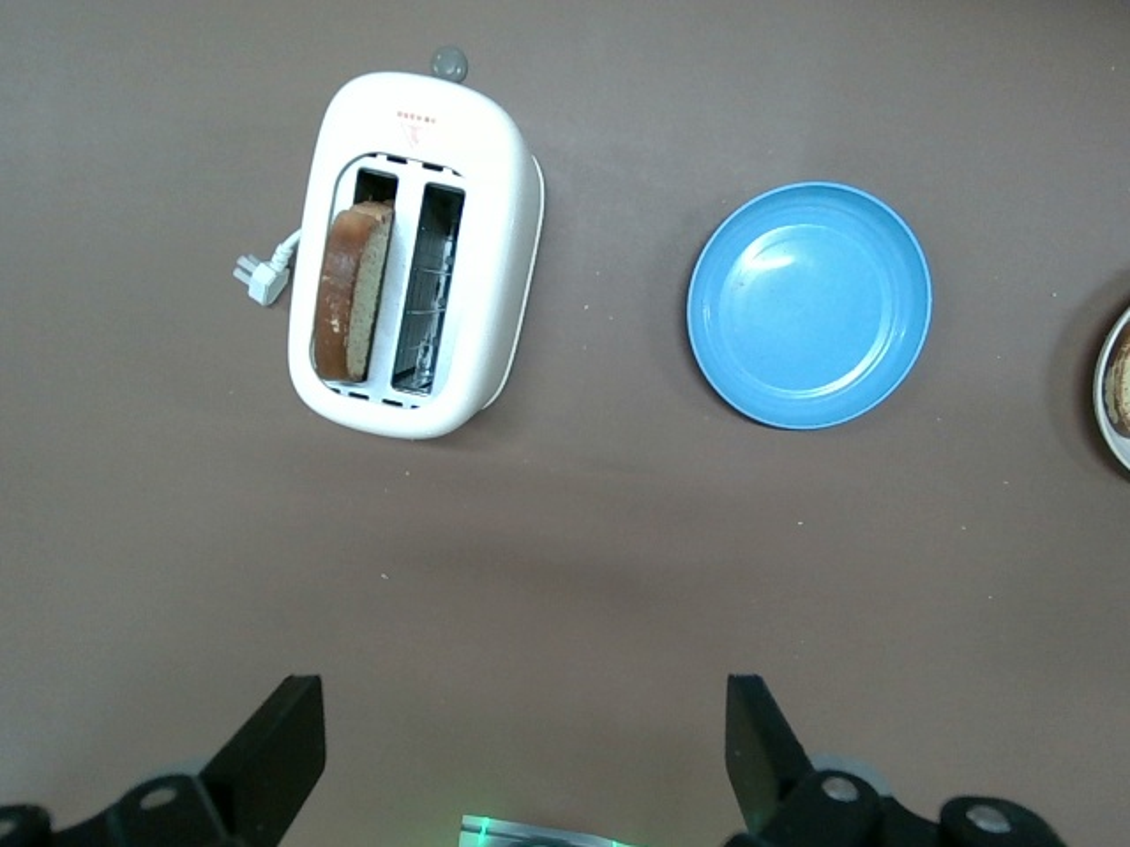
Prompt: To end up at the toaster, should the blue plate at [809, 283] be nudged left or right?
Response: left

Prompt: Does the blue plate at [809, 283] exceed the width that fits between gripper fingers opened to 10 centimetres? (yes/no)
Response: yes

